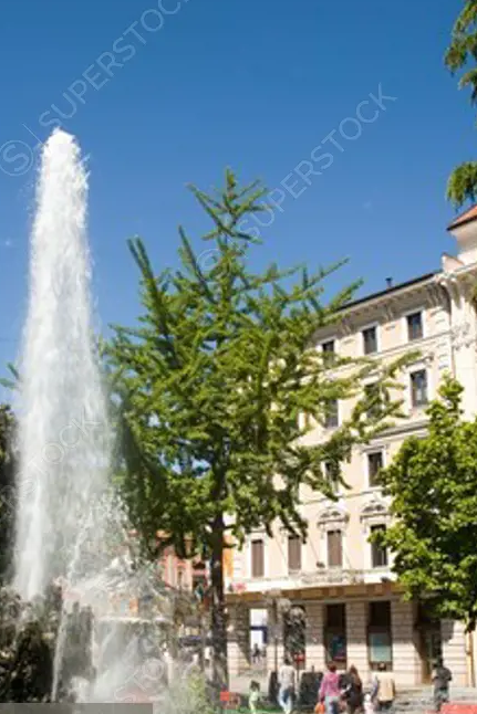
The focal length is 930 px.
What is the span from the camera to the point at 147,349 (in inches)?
992

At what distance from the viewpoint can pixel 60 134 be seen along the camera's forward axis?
21665mm

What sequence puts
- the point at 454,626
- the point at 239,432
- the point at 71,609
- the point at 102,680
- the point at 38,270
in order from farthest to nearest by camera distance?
the point at 454,626
the point at 239,432
the point at 38,270
the point at 102,680
the point at 71,609

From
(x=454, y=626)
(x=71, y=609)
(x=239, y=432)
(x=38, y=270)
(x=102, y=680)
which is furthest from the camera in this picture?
(x=454, y=626)

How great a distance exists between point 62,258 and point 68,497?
17.5 feet

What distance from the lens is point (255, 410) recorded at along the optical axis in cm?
2358

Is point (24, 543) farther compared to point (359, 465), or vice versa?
point (359, 465)

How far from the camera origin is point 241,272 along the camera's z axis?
2679cm

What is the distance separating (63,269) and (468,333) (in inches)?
822

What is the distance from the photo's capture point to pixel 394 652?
37.7m

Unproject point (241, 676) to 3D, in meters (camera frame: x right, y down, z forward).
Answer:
(0.17, 15.89, 45.59)

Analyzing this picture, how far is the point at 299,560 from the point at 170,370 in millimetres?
20621

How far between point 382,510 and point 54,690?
29760 mm

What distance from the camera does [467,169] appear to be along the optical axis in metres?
14.8

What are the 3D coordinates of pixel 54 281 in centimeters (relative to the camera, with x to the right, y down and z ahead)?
(-404, -166, 2046)

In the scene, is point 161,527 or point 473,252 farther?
point 473,252

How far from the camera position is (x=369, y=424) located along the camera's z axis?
83.8 ft

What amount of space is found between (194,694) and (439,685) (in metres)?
10.4

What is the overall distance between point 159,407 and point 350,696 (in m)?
8.59

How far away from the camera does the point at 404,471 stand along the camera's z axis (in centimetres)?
2319

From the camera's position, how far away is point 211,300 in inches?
1053

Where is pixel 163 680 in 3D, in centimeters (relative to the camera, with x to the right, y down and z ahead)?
(-124, 536, 1517)

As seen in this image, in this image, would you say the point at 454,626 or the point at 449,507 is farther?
the point at 454,626
